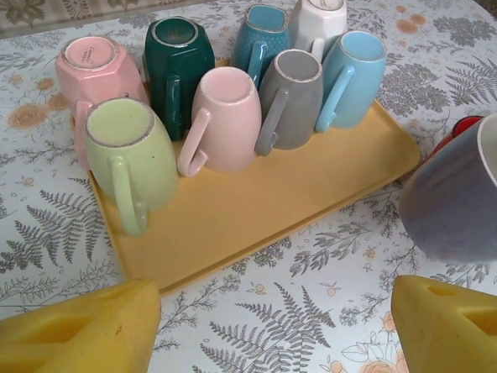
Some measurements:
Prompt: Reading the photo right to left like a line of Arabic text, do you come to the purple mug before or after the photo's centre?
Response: before

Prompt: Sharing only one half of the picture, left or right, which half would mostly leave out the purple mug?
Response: left

